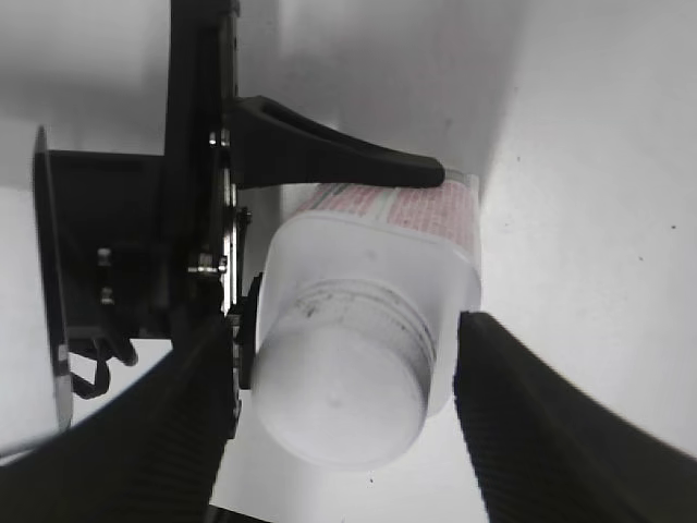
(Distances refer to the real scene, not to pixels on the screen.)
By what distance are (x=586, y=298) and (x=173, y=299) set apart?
0.160m

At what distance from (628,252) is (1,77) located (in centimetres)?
27.2

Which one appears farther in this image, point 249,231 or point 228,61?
point 249,231

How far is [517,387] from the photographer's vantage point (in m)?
0.087

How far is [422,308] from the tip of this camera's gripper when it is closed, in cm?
2.0

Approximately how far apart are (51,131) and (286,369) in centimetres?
19.3

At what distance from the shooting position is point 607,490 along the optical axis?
0.197 ft

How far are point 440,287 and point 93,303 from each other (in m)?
0.097

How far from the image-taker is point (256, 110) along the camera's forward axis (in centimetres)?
15.6

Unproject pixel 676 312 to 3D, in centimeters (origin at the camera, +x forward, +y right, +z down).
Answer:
(21.1, 12.7, 2.8)

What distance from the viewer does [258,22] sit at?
203 millimetres

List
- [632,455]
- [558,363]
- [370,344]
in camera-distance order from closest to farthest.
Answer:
[632,455]
[370,344]
[558,363]

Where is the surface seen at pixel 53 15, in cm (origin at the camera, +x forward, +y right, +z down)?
(22.0, -12.1, -9.2)

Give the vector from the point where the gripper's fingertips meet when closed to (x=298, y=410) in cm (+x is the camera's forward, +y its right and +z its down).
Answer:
(-0.8, -1.0, 1.0)

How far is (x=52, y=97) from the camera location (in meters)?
0.234

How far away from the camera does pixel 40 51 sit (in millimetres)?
227

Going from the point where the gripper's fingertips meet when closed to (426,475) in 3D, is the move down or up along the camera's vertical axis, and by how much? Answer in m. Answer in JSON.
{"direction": "down", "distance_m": 0.093}

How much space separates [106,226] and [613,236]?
0.176m

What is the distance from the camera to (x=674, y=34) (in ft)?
0.570

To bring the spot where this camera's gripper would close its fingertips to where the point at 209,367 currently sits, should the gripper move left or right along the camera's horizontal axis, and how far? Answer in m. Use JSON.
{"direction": "left", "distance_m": 0.025}

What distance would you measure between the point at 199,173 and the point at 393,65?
0.276ft

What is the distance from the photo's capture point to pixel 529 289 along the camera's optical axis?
0.222 meters

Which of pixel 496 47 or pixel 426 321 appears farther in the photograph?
pixel 496 47

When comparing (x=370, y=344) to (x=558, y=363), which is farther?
(x=558, y=363)

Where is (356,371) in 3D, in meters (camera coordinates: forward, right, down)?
(0.109, 0.001, 0.026)

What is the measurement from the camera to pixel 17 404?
0.107 meters

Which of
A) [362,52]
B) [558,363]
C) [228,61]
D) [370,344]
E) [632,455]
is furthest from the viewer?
[558,363]
